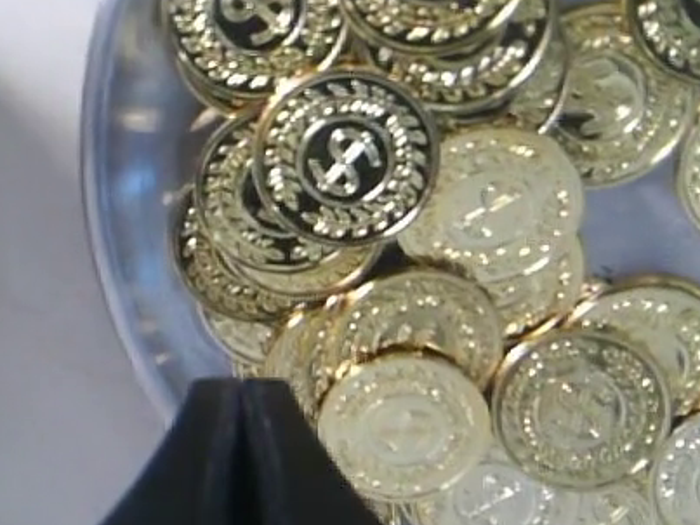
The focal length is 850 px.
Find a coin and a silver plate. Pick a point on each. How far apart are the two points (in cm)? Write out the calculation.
Coin: at (403, 426), depth ≈ 17.0 cm
Silver plate: at (141, 139), depth ≈ 16.3 cm
Difference across the image ≈ 7.6 cm
Depth difference = 17.0 − 16.3 = 0.7 cm
Straight-line distance = √(difference across the image² + depth difference²) = √(7.6² + 0.7²) = 7.6 cm
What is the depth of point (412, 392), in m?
0.169
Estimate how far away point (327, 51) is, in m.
0.156
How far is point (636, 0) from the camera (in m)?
0.149
